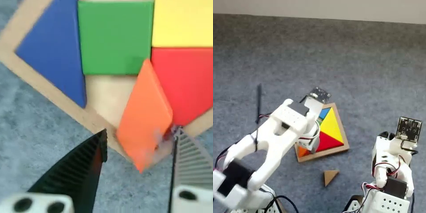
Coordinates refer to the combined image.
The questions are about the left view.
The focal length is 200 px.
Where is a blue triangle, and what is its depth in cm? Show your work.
Pixel: (53, 49)
Edges: (21, 58), (80, 52)
Size in the image = sqrt((80 - 21)^2 + (58 - 52)^2) = 59 px
Real size: about 3.2 cm
Distance = focal length * real size / size in the image = 200 * 3.2 / 59 = 10.8 cm
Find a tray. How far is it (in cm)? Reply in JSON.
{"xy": [7, 44], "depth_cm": 10.3}
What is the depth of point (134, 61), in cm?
10.4
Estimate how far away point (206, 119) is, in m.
0.122
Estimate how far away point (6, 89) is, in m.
0.124
